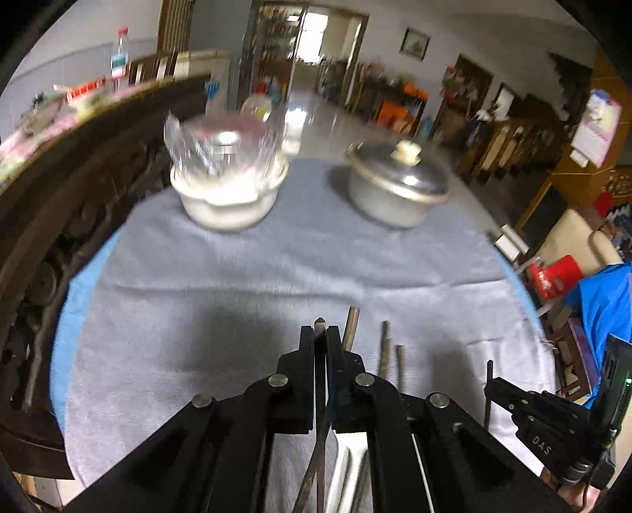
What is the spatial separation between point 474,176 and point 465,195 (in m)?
0.529

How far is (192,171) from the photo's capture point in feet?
0.980

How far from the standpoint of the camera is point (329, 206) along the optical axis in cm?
45.1

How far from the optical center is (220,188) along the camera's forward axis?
305 mm

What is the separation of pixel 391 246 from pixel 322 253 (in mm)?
132

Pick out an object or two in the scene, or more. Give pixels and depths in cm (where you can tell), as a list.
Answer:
- dark carved wooden cabinet [59,190]
- white spoon [350,453]: 19.6 cm
- lidded metal pot [395,185]: 38.1 cm
- clear plastic cover [225,174]
- dark metal utensil handle [320,453]

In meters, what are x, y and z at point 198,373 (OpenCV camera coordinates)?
(-0.125, 0.109, 0.222)

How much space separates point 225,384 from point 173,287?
0.145m

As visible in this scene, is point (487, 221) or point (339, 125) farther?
point (339, 125)

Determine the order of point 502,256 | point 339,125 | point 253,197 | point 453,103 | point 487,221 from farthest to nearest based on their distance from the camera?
point 453,103 → point 339,125 → point 487,221 → point 502,256 → point 253,197

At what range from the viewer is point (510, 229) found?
5.036 feet

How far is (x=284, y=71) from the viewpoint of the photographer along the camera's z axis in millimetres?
3108

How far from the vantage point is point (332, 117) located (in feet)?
10.329

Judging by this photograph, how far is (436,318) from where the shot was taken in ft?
1.082

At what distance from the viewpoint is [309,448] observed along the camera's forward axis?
0.196 m

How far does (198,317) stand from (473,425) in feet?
0.927

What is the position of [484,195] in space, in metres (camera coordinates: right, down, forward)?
(1.997, -0.901, 2.256)

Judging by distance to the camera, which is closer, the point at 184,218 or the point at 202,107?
the point at 184,218
